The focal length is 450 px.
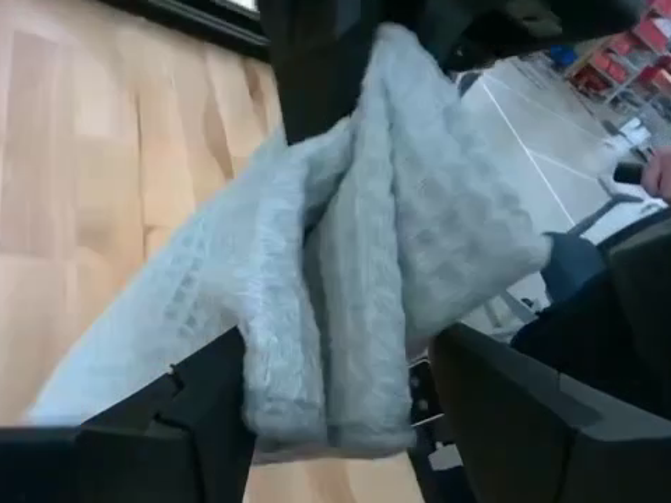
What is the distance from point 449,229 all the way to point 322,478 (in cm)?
25.9

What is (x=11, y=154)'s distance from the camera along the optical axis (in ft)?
0.949

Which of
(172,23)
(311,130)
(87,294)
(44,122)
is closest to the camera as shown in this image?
(311,130)

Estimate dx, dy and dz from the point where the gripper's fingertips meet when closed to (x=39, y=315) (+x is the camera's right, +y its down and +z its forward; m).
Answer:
(-0.173, 0.016, 0.137)

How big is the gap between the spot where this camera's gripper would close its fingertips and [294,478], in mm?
218

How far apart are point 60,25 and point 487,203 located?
0.436 m

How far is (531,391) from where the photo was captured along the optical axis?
0.069 metres

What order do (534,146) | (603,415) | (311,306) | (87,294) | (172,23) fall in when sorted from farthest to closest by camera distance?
(534,146), (172,23), (87,294), (311,306), (603,415)

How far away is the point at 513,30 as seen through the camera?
0.171 m

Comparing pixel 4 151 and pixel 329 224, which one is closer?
pixel 329 224

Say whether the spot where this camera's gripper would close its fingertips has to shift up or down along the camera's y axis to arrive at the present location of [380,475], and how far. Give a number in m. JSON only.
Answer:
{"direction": "down", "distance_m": 0.142}

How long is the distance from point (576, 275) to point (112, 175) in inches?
65.04

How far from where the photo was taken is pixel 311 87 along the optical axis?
4.35 inches

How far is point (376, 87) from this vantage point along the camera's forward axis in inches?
4.09

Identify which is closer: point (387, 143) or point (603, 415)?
point (603, 415)

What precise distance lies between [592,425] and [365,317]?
0.041m

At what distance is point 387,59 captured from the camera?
10.5cm

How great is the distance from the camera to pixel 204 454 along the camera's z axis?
6.0 centimetres

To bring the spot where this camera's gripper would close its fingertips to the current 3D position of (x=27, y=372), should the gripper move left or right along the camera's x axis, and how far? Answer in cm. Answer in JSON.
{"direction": "left", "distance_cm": 16.7}

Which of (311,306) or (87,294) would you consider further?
(87,294)

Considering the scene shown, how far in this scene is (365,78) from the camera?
105 mm

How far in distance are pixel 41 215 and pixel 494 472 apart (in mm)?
302

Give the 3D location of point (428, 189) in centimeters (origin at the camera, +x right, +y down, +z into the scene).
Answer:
(1.9, -1.3, 9.4)

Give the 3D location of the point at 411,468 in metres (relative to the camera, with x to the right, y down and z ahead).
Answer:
(0.057, 0.166, 0.346)

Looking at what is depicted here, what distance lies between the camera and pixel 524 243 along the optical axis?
87mm

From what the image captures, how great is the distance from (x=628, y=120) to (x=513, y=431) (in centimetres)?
568.6

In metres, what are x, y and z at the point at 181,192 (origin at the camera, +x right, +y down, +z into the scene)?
(-0.125, -0.048, 0.359)
